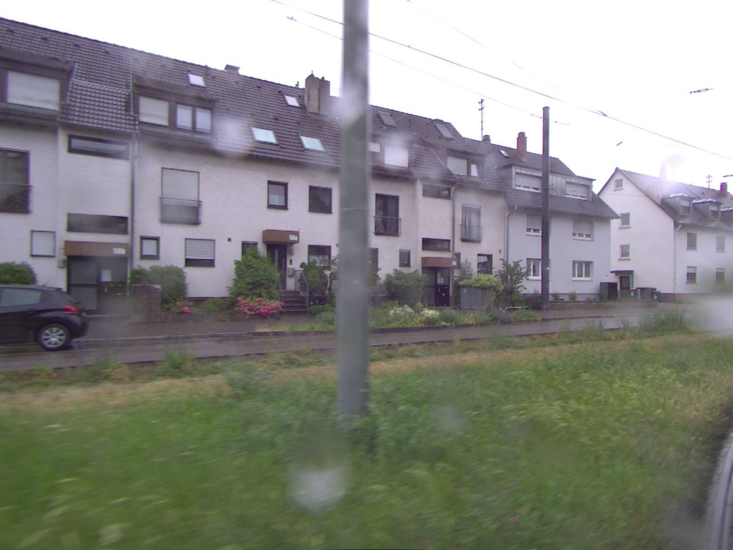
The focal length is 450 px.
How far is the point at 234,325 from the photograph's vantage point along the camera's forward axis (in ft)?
50.5

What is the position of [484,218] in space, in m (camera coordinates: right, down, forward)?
(7.17, -3.27, 27.12)

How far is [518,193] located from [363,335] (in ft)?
88.6

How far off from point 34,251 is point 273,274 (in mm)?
8528

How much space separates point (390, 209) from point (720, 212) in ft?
121

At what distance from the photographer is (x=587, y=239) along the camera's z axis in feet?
104

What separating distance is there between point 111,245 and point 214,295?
160 inches

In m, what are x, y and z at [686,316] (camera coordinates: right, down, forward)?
(11.69, 1.44, 16.11)

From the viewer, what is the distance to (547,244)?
2978 centimetres

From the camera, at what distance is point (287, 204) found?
69.8ft

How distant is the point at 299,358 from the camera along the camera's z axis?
8589mm

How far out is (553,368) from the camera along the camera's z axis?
6.58 meters

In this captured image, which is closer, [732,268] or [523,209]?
[523,209]

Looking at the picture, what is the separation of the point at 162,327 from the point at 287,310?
5666 millimetres

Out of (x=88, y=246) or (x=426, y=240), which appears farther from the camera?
(x=426, y=240)

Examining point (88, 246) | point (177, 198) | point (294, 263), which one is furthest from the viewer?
point (294, 263)

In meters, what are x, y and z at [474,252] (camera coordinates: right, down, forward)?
(6.49, -1.29, 26.77)

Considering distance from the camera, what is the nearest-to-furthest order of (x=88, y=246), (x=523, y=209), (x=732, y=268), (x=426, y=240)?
1. (x=88, y=246)
2. (x=426, y=240)
3. (x=523, y=209)
4. (x=732, y=268)

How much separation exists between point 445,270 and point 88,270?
55.7 feet

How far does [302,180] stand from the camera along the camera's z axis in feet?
71.0

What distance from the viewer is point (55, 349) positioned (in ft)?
33.9

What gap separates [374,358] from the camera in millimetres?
8816

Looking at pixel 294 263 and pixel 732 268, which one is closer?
pixel 294 263
